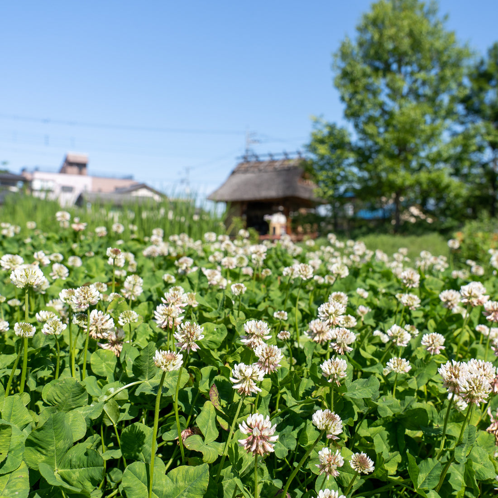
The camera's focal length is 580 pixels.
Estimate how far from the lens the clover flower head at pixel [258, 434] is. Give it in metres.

0.325 metres

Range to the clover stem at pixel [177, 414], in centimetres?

33.0 centimetres

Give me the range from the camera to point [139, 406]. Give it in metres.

0.340 metres

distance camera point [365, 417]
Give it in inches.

13.5 inches

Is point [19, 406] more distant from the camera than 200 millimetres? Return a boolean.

true

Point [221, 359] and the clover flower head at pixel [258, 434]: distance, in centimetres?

4.9 centimetres

